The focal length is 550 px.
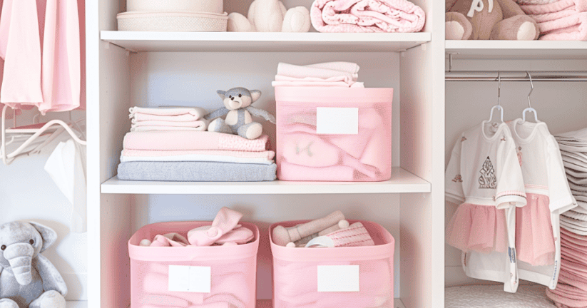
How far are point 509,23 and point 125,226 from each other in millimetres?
1177

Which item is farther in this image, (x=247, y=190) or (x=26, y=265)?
(x=26, y=265)

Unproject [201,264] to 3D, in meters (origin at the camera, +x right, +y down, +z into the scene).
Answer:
(-0.22, 0.26, 1.33)

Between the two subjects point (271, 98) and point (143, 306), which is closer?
point (143, 306)

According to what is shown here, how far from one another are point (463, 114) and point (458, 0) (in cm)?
35

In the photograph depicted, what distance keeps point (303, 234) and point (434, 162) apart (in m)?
0.43

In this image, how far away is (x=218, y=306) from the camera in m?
1.34

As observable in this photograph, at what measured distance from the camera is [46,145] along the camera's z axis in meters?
1.68

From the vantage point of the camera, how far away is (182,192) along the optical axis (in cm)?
128

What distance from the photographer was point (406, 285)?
5.26ft

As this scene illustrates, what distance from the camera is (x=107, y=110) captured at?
4.50ft

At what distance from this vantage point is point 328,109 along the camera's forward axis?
1322mm

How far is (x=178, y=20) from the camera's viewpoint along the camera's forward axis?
1335mm

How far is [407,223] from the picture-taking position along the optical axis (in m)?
1.58

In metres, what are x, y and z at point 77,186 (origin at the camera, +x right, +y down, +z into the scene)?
(-0.58, 0.09, 1.52)

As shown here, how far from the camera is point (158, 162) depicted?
136 centimetres

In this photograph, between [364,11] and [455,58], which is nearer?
[364,11]

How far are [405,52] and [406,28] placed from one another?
270mm

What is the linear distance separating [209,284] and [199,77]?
0.64 meters

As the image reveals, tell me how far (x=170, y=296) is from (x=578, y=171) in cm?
108

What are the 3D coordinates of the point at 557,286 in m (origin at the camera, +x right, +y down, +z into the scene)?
(0.70, 0.35, 1.44)
